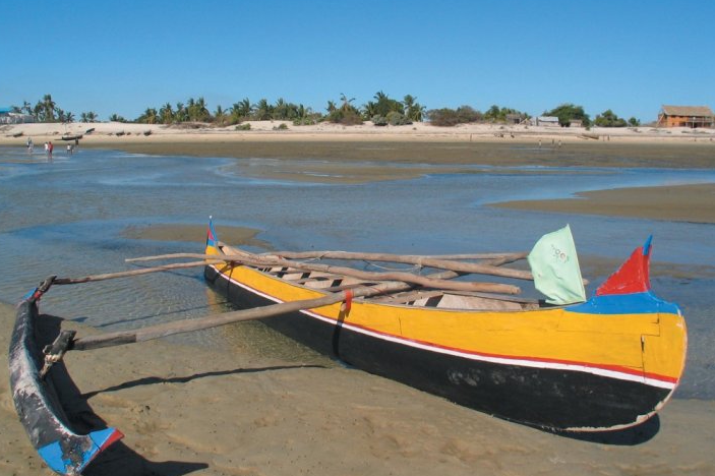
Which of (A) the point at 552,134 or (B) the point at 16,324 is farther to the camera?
(A) the point at 552,134

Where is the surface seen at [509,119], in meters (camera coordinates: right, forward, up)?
(16.94, 70.30, 13.27)

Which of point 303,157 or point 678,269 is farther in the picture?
point 303,157

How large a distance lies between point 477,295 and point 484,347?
1397mm

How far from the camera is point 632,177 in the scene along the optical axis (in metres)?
23.0

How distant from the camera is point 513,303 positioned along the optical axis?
17.8 feet

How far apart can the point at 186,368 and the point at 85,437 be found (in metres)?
2.12

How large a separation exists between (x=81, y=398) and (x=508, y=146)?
43.1 metres

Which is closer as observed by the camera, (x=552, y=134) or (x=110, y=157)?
(x=110, y=157)

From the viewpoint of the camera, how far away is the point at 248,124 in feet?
242

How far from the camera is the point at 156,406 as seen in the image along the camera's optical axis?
4728 millimetres

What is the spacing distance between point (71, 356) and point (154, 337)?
1346 mm

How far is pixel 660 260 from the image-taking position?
9.66 m

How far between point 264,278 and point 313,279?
24.4 inches

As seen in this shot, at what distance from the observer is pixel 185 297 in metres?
8.15

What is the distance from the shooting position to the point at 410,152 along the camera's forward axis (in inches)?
1494

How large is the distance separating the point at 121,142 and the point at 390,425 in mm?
57844

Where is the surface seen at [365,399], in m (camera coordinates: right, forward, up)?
(0.06, 4.98, -1.26)

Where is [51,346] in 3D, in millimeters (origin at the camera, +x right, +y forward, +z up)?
(-2288, 4699, -808)

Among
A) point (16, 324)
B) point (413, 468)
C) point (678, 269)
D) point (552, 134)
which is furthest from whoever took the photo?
point (552, 134)

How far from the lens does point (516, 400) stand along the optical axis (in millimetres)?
4463

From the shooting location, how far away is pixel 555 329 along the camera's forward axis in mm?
4136

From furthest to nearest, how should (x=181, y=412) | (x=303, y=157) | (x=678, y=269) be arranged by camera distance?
(x=303, y=157), (x=678, y=269), (x=181, y=412)
